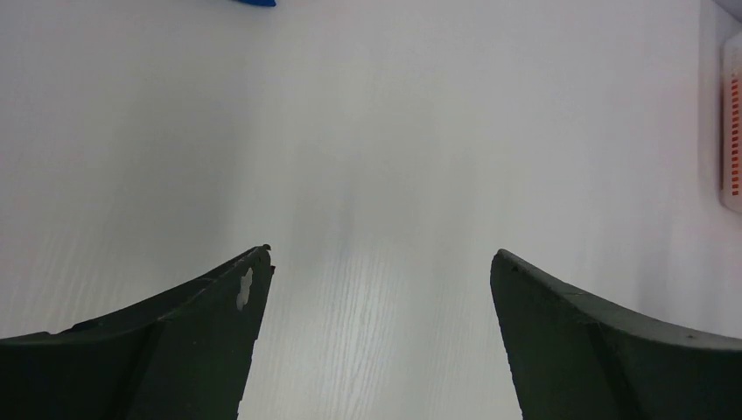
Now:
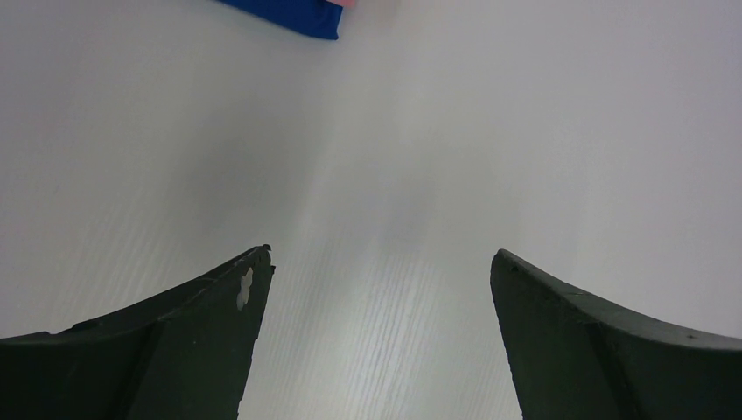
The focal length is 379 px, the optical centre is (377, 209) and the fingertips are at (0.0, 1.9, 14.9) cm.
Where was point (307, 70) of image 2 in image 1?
[243, 44]
